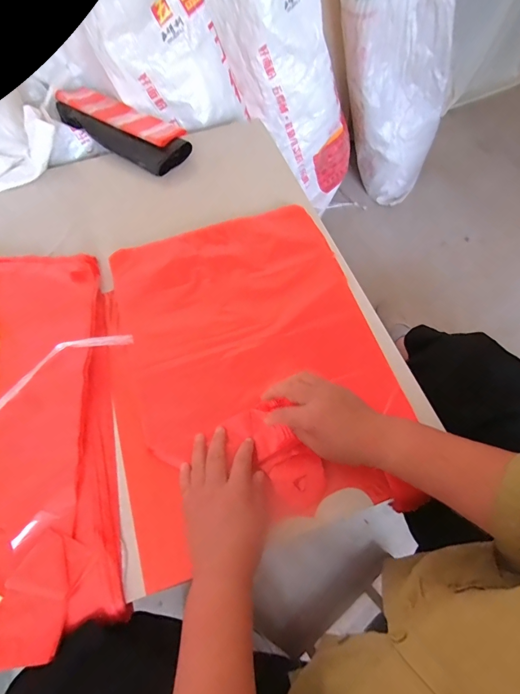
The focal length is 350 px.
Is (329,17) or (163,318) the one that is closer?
(163,318)

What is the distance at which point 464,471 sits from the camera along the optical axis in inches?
13.57

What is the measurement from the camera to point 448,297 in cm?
110.3

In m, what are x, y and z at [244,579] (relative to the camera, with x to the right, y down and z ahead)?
(-0.015, 0.228, 0.347)

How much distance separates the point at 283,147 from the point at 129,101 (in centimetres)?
40.6

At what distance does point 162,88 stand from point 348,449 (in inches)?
30.60

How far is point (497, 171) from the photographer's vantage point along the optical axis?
1.30 m

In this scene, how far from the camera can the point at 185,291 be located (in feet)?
1.90

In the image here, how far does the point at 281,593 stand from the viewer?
73.3 centimetres

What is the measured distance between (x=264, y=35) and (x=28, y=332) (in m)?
0.77

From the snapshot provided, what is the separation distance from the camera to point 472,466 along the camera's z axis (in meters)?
0.34

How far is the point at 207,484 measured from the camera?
1.339 ft

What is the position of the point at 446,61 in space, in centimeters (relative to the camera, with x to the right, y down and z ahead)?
(47.2, -72.2, 90.1)

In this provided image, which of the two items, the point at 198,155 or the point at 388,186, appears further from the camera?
the point at 388,186

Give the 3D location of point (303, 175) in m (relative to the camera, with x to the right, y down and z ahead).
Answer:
(0.128, -0.504, 1.043)

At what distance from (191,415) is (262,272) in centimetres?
25.9

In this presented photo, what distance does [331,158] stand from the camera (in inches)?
41.31

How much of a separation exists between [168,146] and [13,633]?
75.7 cm

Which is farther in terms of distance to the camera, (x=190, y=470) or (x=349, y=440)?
(x=190, y=470)

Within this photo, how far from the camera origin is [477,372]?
20.42 inches

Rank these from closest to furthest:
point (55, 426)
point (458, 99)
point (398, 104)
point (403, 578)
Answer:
point (403, 578) < point (55, 426) < point (398, 104) < point (458, 99)

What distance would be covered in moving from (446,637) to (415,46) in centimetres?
116.1

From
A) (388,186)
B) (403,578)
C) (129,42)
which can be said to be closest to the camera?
(403,578)
